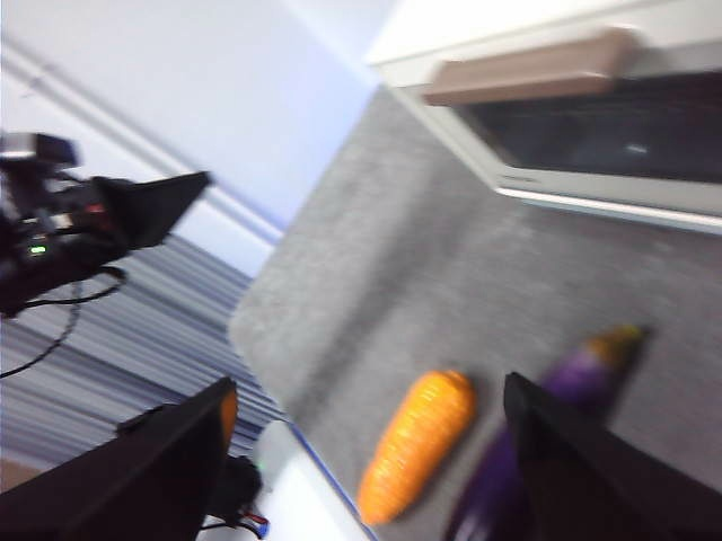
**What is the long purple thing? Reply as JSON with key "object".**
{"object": "eggplant"}

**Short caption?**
Gripper above vegetables near an oven

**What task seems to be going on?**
Picking up a vegetable

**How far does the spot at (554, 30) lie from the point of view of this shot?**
23.7 cm

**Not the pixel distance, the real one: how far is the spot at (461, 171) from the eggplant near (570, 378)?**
32.1 cm

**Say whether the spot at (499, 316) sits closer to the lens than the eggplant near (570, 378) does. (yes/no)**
No

